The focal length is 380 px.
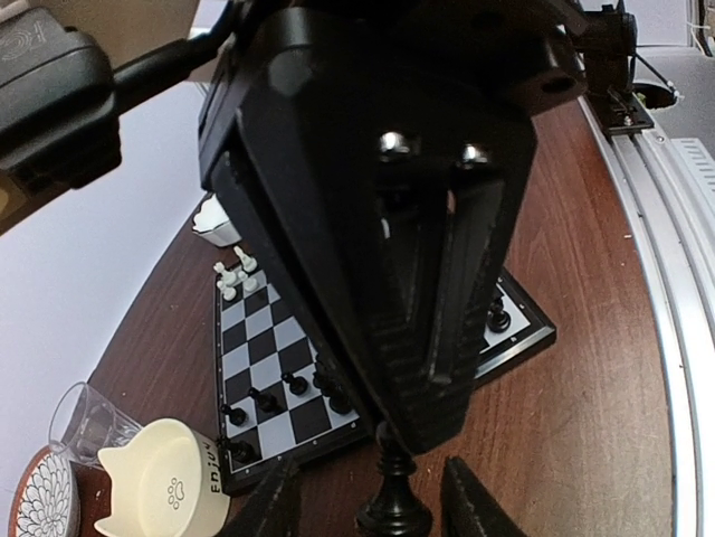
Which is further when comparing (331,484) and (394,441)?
(331,484)

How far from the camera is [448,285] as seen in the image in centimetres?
8.5

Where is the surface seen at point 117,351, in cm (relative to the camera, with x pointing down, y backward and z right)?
(11.1, -48.5, -38.6)

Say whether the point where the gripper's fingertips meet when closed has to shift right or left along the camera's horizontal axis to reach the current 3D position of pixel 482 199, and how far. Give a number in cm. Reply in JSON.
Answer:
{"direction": "right", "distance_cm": 2.5}

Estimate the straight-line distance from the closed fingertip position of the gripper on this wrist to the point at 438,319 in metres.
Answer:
0.05

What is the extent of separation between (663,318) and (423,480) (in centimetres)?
20.6

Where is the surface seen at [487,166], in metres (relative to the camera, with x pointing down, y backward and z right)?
(-0.024, -0.075, 0.026)

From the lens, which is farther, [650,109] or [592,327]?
[650,109]

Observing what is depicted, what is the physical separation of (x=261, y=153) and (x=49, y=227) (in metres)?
0.64

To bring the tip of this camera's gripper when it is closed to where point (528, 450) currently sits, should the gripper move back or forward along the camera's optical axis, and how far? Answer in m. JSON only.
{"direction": "forward", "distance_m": 0.114}

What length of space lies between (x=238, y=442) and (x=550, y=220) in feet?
1.09

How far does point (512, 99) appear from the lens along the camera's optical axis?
0.244 ft

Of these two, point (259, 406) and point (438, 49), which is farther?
point (259, 406)

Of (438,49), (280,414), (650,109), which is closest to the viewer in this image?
(438,49)

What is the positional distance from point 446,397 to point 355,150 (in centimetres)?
5.5

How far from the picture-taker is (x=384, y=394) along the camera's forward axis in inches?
2.89

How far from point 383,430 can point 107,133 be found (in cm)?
8.1

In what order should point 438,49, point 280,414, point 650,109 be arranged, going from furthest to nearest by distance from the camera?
point 650,109 → point 280,414 → point 438,49

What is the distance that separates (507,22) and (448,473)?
9.9cm

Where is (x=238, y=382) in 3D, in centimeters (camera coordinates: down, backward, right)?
(9.3, -32.1, -11.9)

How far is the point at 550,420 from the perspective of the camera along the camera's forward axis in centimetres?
21.3

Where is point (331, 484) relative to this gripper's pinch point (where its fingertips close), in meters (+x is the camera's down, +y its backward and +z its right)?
(0.095, -0.150, -0.028)

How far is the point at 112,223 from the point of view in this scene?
1.849ft

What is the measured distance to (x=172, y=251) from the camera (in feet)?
2.02

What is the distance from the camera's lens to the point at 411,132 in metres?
0.06

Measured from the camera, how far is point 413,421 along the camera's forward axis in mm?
75

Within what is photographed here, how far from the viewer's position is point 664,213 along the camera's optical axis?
0.27 m
